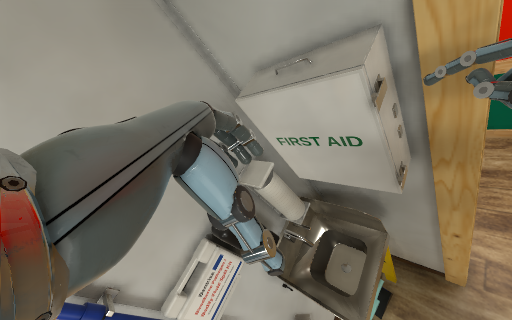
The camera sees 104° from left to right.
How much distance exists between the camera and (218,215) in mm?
117

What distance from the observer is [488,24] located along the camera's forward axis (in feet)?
0.956

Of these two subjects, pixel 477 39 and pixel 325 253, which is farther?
pixel 325 253

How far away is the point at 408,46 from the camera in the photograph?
0.377 meters

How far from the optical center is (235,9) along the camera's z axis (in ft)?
1.586

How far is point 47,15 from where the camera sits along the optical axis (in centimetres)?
42.0

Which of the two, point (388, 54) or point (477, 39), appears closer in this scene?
point (477, 39)

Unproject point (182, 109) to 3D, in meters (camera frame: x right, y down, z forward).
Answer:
(-0.042, -0.029, 0.114)

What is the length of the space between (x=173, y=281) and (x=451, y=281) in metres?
1.707

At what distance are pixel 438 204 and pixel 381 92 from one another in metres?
0.606

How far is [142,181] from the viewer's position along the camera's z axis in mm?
65

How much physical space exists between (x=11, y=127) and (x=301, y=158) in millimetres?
692

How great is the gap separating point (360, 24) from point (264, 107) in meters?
0.260

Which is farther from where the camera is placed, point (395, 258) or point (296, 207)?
point (395, 258)

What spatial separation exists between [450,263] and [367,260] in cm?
59.2

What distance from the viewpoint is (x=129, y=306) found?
0.559 metres

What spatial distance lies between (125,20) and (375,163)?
0.728m

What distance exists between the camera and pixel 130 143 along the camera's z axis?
0.224ft

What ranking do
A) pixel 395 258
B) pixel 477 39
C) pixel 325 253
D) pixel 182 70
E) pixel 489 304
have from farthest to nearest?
pixel 395 258
pixel 489 304
pixel 325 253
pixel 182 70
pixel 477 39

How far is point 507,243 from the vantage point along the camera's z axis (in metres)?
1.268

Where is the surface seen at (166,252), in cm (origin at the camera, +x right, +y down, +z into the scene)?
(-27.7, 28.6, 62.0)

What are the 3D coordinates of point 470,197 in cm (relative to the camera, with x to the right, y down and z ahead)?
(63.7, 11.1, 59.5)

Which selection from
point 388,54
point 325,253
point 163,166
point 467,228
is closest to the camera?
point 163,166
